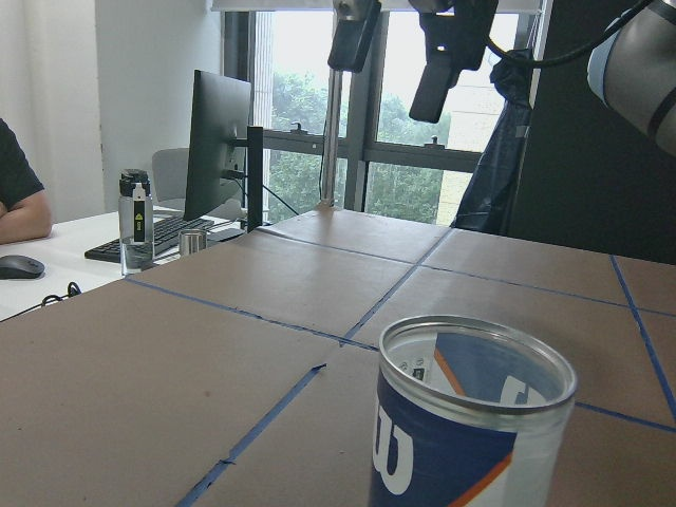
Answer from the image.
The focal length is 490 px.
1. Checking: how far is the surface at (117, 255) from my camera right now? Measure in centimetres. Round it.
118 centimetres.
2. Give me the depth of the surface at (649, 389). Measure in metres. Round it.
0.61 metres.
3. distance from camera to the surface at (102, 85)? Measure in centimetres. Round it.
219 centimetres.
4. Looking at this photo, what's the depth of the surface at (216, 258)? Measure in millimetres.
960 millimetres.
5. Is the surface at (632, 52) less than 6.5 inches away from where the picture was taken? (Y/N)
N.
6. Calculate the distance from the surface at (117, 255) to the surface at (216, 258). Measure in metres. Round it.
0.37 metres.
